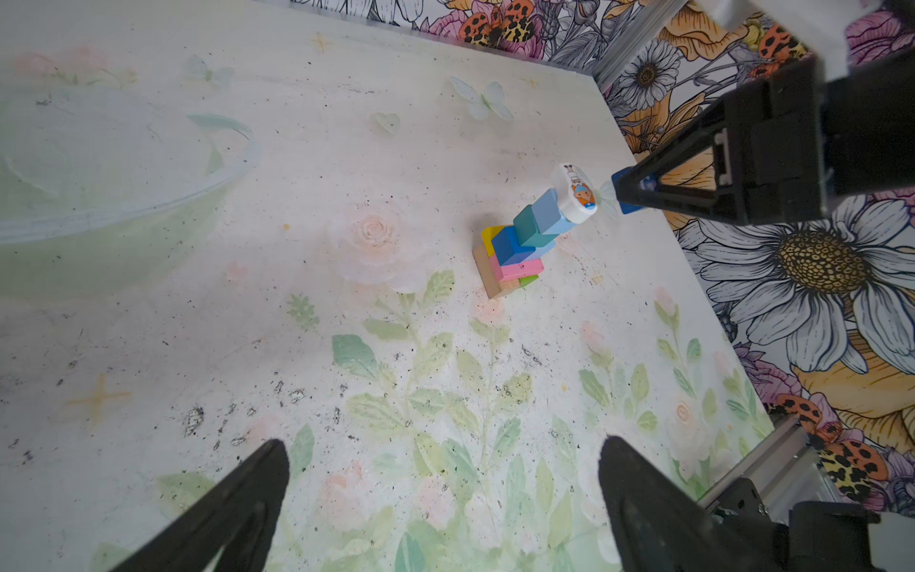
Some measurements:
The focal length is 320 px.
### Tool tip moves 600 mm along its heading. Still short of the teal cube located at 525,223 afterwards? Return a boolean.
False

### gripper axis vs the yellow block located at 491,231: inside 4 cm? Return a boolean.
False

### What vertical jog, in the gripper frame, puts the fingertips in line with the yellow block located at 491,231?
It's 3.4 cm down.

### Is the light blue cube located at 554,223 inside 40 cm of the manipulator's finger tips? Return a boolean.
True

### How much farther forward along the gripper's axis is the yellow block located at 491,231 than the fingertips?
28.5 cm or so.

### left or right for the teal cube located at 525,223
Should be right.

